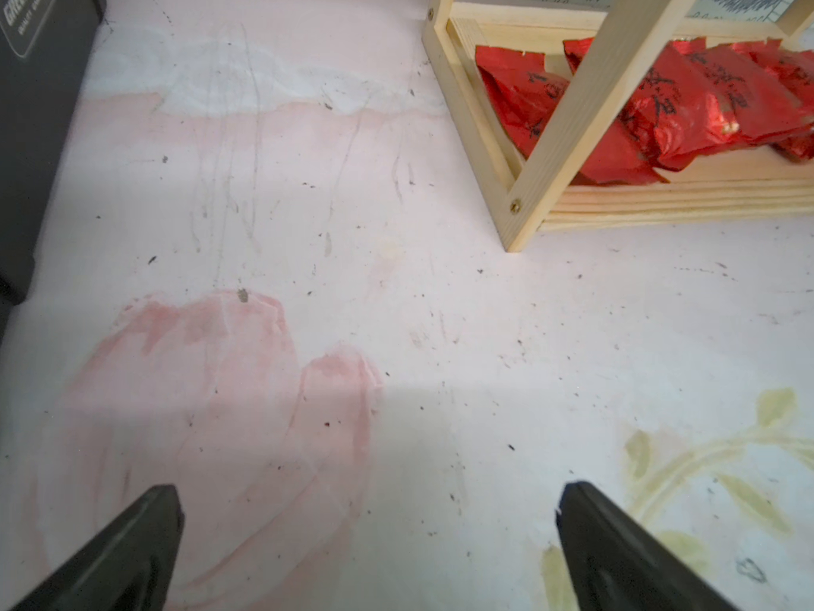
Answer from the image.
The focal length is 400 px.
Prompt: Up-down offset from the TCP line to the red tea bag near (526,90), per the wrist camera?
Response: Up: 0.077 m

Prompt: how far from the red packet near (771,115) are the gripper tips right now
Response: 0.277 m

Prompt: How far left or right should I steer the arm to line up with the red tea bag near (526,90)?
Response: Right: 0.079 m

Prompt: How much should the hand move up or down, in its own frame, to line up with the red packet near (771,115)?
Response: Up: 0.066 m

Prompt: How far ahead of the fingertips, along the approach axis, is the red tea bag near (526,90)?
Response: 0.159 m

